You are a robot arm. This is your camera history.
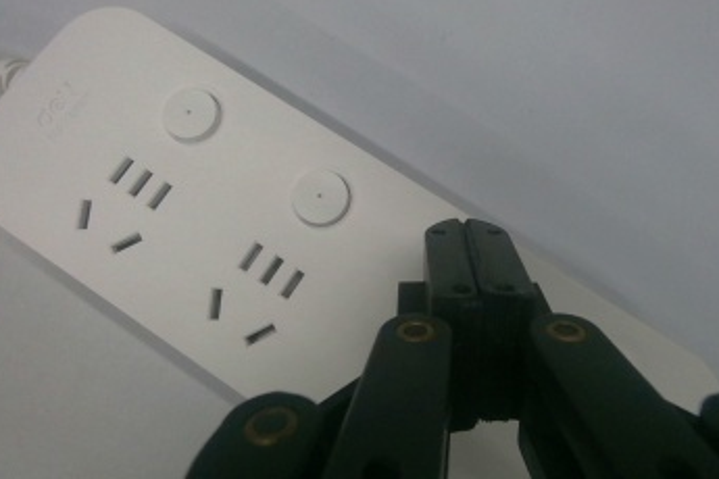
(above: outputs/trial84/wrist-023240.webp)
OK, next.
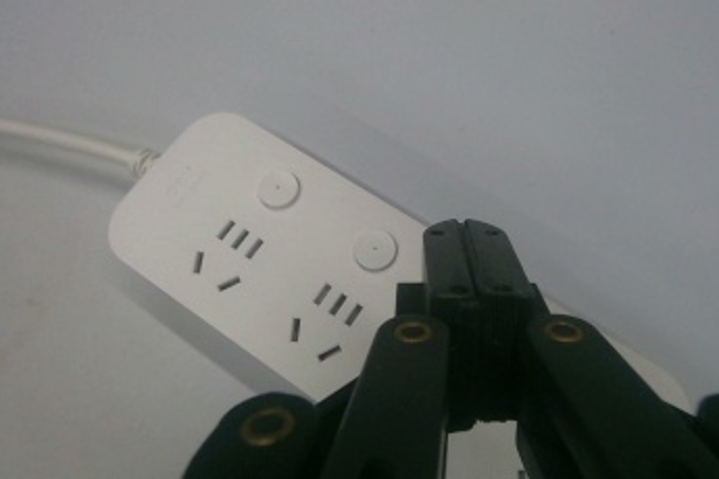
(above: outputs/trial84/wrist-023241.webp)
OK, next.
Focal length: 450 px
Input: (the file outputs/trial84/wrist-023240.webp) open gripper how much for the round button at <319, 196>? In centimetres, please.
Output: Approximately 1.5 centimetres.
